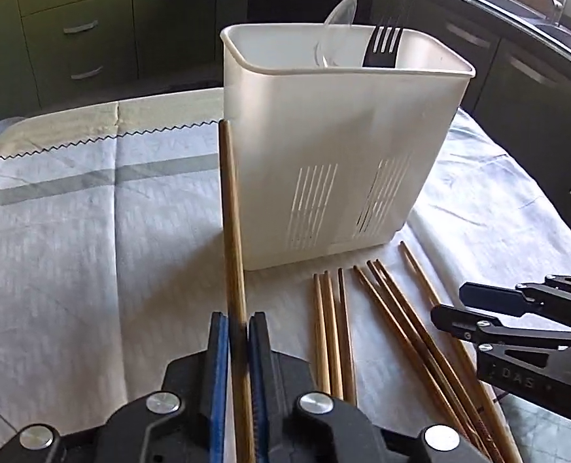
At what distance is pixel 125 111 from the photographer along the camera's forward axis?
1.345 feet

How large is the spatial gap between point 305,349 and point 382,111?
0.15m

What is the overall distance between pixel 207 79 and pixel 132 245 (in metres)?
1.74

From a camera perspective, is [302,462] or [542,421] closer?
[302,462]

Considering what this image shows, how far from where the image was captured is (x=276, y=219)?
0.823ft

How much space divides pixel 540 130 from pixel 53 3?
1.66 meters

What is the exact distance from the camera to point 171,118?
0.41m

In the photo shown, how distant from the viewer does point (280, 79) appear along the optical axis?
6.79 inches

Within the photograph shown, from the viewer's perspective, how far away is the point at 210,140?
0.39 metres

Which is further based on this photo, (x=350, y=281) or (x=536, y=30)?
(x=536, y=30)

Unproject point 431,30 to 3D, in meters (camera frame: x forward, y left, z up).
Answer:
(0.901, -0.391, 0.512)

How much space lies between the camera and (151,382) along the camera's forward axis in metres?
0.22

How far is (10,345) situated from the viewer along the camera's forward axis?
21.8cm

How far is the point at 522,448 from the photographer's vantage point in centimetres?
21.6

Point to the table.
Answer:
[57, 257]

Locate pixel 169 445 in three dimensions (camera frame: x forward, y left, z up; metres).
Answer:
(0.064, 0.020, -0.039)

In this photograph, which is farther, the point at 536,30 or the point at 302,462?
the point at 536,30

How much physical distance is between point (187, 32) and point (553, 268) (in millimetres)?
1787
